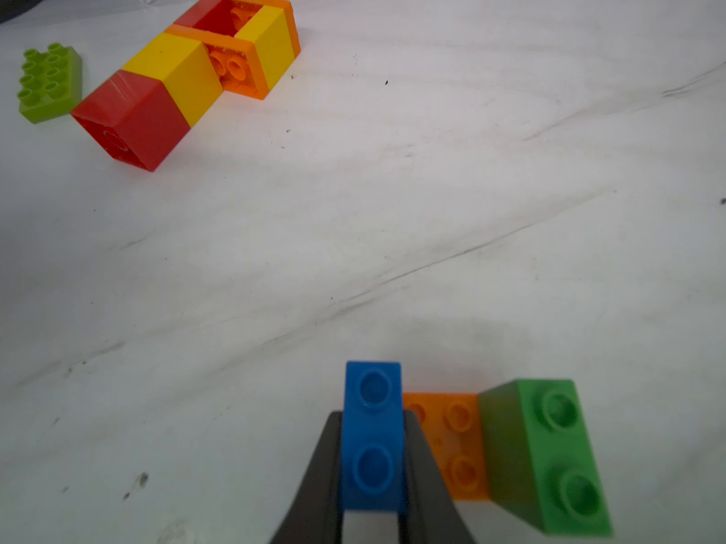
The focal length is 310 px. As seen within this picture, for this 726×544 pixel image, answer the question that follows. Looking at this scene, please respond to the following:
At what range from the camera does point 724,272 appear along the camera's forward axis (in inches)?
5.58

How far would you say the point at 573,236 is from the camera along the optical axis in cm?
15.4

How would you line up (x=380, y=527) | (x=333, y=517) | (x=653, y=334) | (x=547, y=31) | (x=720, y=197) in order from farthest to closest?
(x=547, y=31) → (x=720, y=197) → (x=653, y=334) → (x=380, y=527) → (x=333, y=517)

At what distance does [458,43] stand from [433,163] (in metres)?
0.119

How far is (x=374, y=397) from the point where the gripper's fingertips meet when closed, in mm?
22

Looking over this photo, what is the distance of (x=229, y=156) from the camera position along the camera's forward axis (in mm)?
188

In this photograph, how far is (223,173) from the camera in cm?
18.2

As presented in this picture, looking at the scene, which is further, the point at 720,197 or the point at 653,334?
the point at 720,197

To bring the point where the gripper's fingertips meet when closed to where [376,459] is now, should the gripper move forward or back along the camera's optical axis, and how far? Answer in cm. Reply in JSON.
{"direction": "back", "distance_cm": 2.3}

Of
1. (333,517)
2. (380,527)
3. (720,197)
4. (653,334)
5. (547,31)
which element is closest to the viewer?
(333,517)

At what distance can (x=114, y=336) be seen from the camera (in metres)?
0.144

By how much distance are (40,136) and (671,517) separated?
0.374m

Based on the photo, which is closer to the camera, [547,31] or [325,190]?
[325,190]

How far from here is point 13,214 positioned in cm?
17.7

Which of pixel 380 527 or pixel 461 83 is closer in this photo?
pixel 380 527

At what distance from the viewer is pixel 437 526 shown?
0.201 feet

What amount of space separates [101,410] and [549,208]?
22.8 cm

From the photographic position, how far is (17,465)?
0.407 ft

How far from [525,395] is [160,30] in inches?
13.88

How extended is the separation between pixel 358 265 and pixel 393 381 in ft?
0.256

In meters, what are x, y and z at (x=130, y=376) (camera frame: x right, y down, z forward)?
(-0.100, 0.042, 0.136)

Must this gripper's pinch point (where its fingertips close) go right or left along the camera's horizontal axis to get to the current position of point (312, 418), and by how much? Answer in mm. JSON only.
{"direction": "left", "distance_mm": 23}

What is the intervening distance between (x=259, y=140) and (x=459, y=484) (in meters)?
0.195

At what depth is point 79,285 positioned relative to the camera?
0.155 metres

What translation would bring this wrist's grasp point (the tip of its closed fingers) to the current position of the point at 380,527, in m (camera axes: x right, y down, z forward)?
(0.003, 0.036, 0.013)

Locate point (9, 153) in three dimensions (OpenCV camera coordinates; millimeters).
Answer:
(-228, -71, 199)

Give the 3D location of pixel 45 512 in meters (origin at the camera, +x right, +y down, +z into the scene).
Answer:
(-0.116, 0.082, 0.117)
